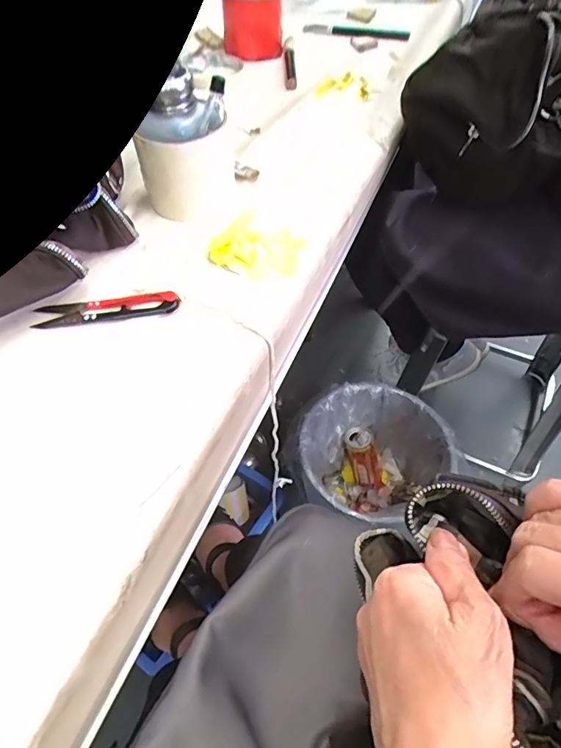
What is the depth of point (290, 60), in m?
0.57
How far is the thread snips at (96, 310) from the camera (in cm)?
34.0
